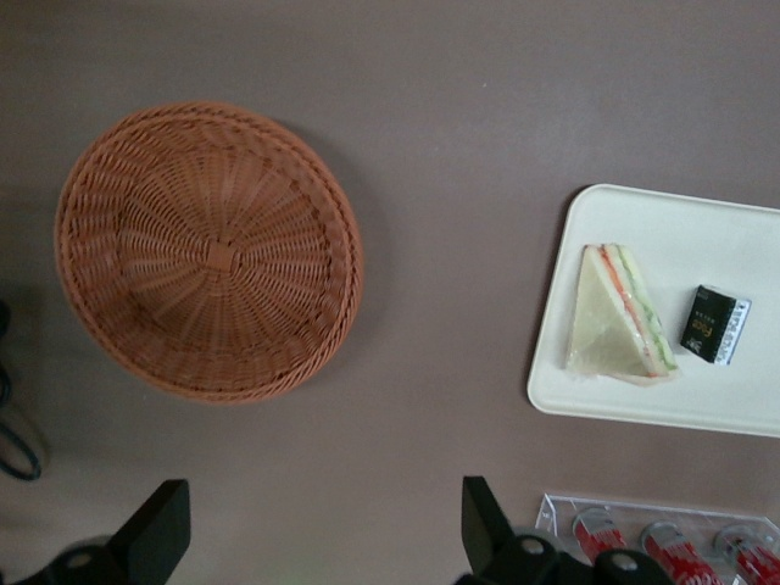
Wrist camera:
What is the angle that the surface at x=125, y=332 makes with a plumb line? 32°.
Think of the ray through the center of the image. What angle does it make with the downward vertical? 16°.
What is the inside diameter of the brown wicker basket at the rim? 272 mm.
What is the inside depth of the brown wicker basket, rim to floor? 46 mm.
